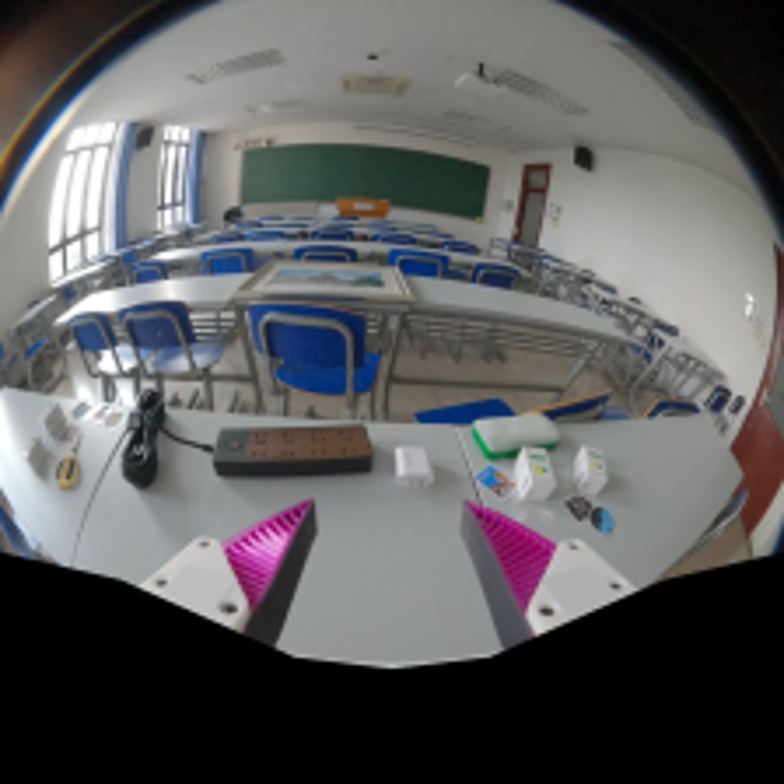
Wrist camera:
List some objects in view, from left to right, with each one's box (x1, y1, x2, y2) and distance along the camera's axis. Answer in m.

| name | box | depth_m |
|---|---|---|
| blue chair | [119, 301, 224, 410] | 0.889 |
| blue chair | [200, 248, 256, 276] | 1.638 |
| brown power strip | [214, 424, 371, 476] | 0.414 |
| framed picture | [231, 262, 413, 301] | 1.083 |
| green chalkboard | [242, 144, 490, 220] | 5.601 |
| blue chair | [248, 304, 382, 416] | 0.915 |
| blue chair | [294, 245, 357, 262] | 1.608 |
| white power adapter | [396, 444, 434, 486] | 0.410 |
| blue chair | [413, 399, 514, 427] | 1.112 |
| blue chair | [472, 262, 522, 290] | 1.853 |
| white small box | [514, 448, 556, 500] | 0.395 |
| white small box | [574, 444, 609, 497] | 0.413 |

